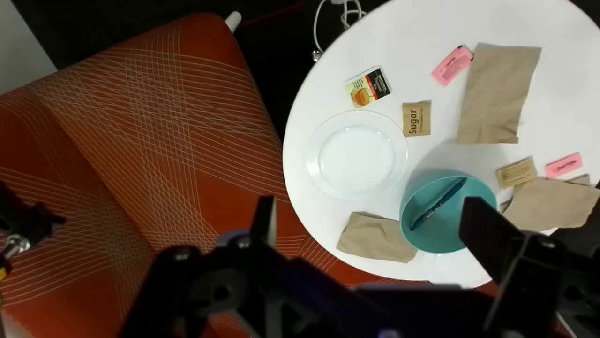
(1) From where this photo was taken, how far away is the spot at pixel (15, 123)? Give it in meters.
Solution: 0.824 m
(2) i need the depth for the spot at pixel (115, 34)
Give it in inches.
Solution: 49.4 in
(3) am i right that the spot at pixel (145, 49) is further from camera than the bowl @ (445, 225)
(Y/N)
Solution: Y
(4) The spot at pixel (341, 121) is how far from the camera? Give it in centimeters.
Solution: 60.1 cm
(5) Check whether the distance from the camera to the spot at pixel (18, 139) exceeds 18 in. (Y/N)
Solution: Y
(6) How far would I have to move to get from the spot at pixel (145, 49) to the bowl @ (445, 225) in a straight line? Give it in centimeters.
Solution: 78.5 cm
